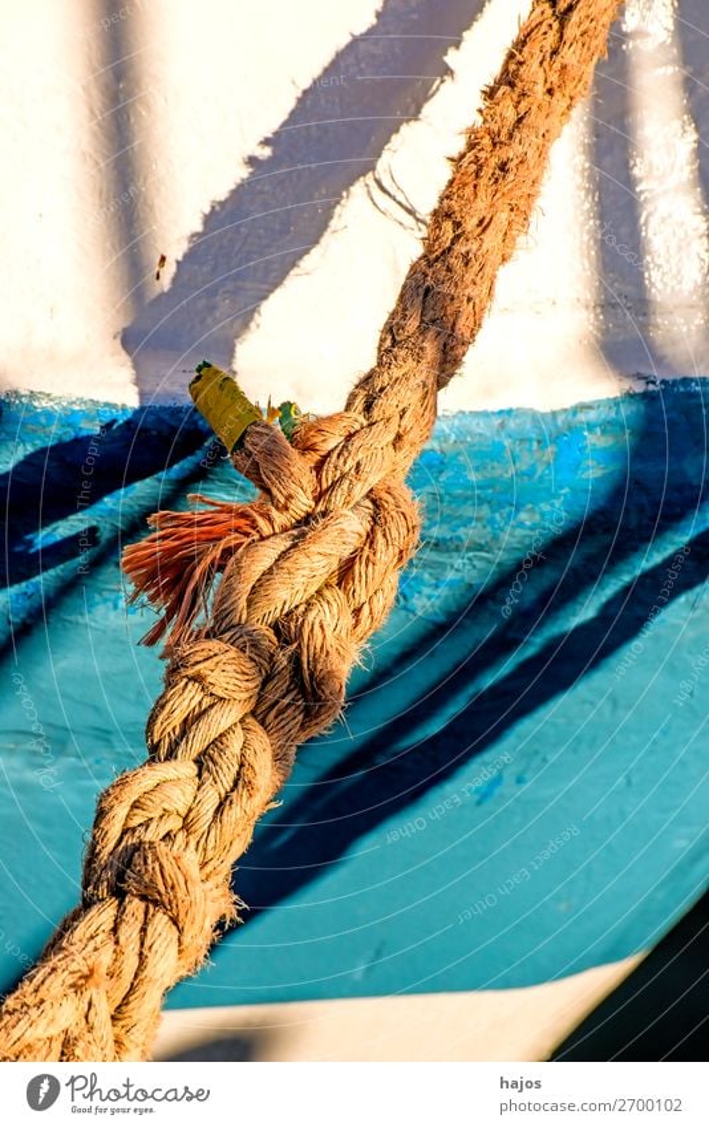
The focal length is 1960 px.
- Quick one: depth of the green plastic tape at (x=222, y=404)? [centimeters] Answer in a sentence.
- Along the camera's viewing axis, the green plastic tape at (x=222, y=404) is 106.0 centimeters out.
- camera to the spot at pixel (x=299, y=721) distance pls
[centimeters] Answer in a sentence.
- From where the picture was taken, the spot at pixel (x=299, y=721) is about 96.4 centimeters away.
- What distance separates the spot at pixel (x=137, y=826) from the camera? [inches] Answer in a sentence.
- The z-distance from the camera to the spot at pixel (x=137, y=826) is 34.9 inches.
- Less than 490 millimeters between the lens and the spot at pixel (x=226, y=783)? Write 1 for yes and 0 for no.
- 0
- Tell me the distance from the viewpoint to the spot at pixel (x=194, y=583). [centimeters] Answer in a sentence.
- Along the camera's viewing axis, the spot at pixel (x=194, y=583) is 104.6 centimeters out.
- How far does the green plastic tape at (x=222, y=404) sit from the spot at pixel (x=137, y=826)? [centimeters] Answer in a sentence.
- In the real scene, the spot at pixel (x=137, y=826) and the green plastic tape at (x=222, y=404) are separated by 27.0 centimeters, point to point.
